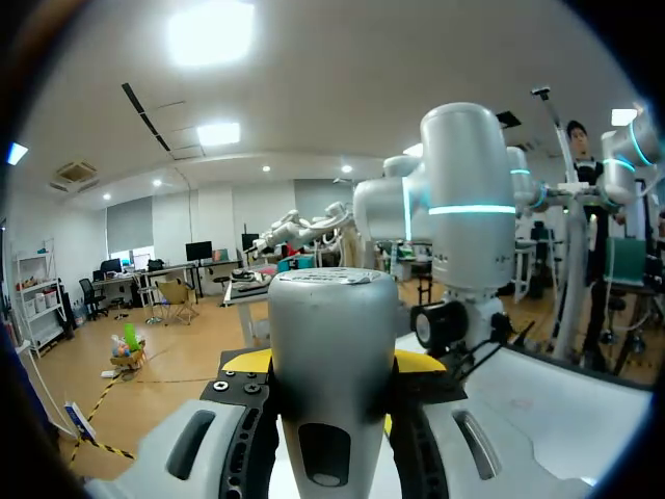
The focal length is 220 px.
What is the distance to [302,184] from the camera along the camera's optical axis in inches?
196.49

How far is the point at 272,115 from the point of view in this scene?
89.57 inches

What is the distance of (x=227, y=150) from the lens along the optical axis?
294.0cm

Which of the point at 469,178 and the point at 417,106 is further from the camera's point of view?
the point at 417,106

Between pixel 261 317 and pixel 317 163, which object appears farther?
pixel 317 163

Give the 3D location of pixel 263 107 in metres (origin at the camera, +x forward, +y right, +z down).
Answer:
(2.041, -0.877, -1.763)

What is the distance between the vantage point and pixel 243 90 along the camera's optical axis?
1621mm

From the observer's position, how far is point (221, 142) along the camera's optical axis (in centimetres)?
264.3

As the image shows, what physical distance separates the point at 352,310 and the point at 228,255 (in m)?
4.92

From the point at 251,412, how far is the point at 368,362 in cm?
4.3

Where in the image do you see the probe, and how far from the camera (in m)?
[333, 333], 0.067 m

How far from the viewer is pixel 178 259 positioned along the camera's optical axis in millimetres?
4011

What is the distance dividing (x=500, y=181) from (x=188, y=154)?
12.737ft

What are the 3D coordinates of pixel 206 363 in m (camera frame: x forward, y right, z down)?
(1.692, -1.289, 1.037)

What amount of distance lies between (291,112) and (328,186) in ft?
9.71

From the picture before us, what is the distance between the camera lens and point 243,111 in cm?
201.9

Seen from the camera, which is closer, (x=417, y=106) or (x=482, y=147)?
(x=482, y=147)

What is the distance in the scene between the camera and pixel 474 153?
0.505ft
